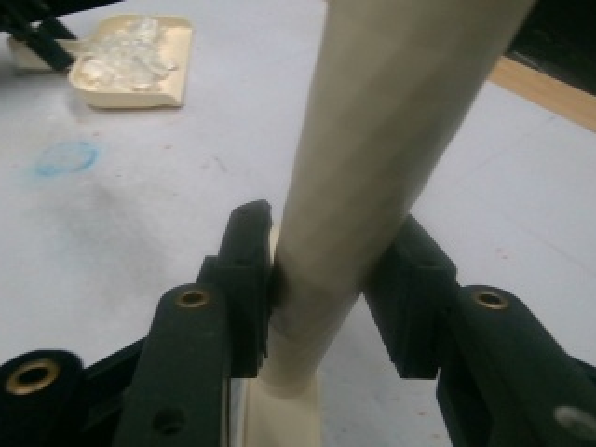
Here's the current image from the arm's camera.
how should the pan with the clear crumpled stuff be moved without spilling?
Keep it level and move it slowly so the loose pieces don't slide out the open edge.

How far off is the dustpan @ (x=136, y=56) from whoever took this picture?
Relative to the camera, the dustpan @ (x=136, y=56) sits at a depth of 40.2 centimeters.

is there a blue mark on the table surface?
Yes, a faint blue ring.

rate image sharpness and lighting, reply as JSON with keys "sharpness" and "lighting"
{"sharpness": "soft, slightly blurry", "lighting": "adequate"}

